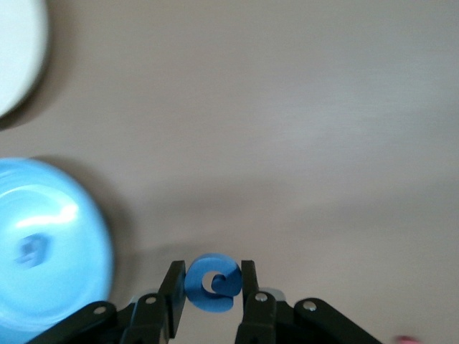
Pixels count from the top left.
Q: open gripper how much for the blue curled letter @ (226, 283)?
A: About 0.029 metres
